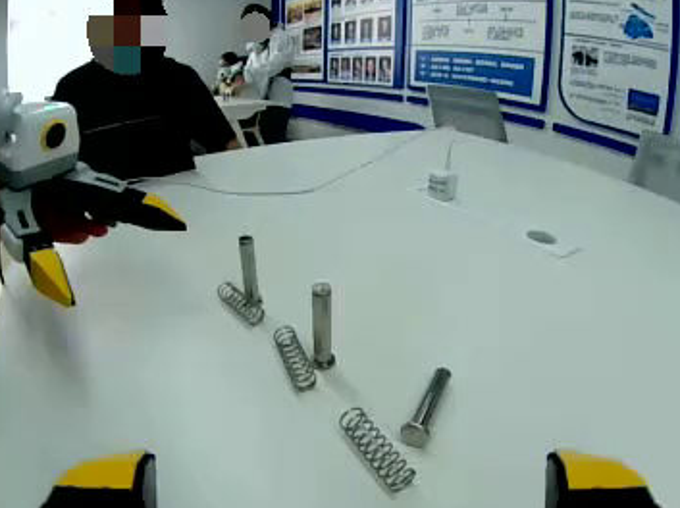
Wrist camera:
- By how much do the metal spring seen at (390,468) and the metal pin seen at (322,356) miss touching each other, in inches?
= 2
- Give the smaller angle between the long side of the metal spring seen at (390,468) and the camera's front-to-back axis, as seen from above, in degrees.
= 30
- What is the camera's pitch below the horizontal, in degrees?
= 26
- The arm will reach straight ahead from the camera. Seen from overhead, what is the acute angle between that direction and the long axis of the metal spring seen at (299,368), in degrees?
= 23
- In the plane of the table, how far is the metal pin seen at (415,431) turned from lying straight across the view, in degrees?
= 64
